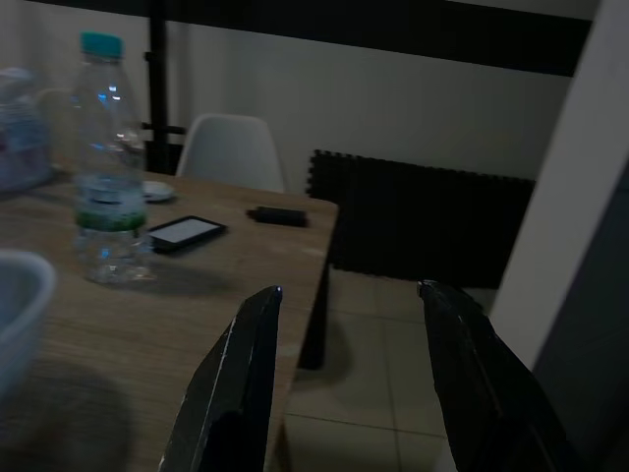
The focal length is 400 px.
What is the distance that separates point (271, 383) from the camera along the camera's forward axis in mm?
87

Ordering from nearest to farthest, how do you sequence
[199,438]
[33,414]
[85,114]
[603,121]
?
1. [199,438]
2. [33,414]
3. [85,114]
4. [603,121]

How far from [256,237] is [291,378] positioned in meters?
0.254

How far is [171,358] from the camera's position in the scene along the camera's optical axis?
0.958 feet

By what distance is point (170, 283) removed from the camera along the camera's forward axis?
15.14 inches

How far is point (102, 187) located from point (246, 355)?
12.16 inches

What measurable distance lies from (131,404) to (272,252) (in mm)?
256

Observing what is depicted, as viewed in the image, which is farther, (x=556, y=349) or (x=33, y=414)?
(x=556, y=349)

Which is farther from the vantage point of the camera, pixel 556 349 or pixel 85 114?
pixel 556 349

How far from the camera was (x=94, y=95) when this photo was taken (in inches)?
12.29

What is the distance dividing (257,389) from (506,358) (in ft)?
0.155

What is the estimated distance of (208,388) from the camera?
0.227 ft

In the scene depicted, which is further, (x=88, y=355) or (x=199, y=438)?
(x=88, y=355)

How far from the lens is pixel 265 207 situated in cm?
58.4

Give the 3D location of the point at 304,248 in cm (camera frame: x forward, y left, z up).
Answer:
(50.5, 1.3, -1.9)

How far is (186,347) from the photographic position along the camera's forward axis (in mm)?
304

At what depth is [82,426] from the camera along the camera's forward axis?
230mm

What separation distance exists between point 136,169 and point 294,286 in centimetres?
18.7

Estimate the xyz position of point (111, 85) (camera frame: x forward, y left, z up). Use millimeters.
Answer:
(325, 166, 121)

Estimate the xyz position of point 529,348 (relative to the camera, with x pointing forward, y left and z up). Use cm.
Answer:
(52.7, -28.3, -15.2)

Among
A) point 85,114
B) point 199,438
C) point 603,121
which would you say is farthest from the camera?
point 603,121

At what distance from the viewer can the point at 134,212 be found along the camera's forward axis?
1.167 ft
